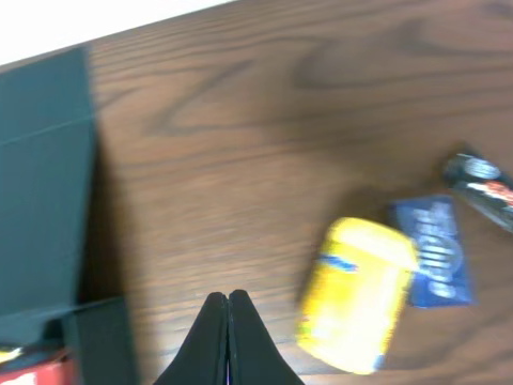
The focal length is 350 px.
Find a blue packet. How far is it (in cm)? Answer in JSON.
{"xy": [432, 248], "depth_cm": 24.3}
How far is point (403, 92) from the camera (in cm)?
28.8
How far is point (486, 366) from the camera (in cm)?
24.7
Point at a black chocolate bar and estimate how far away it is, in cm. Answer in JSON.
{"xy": [503, 200], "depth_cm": 24.6}
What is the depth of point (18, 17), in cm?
32.8
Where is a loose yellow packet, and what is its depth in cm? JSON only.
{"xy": [356, 291], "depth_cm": 21.8}
